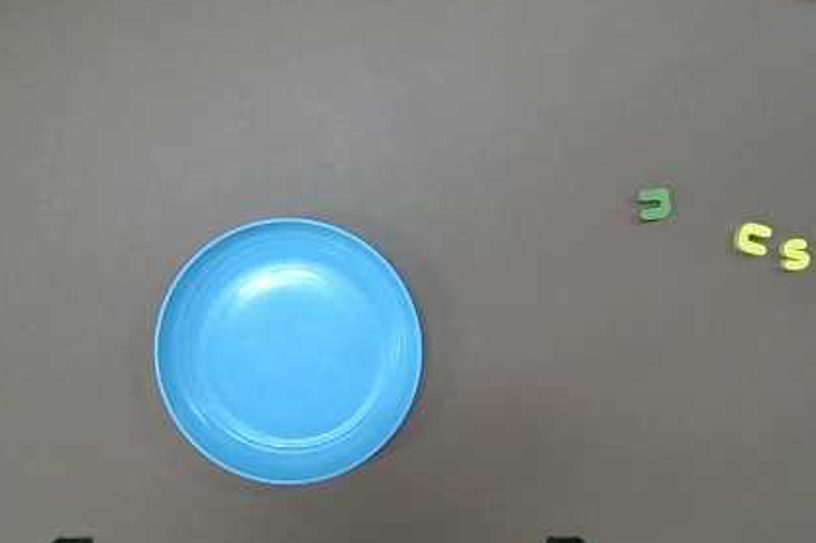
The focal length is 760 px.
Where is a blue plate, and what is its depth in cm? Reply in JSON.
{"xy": [289, 330], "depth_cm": 58.0}
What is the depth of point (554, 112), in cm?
58.6
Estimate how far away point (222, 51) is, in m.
0.584
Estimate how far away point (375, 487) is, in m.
0.590
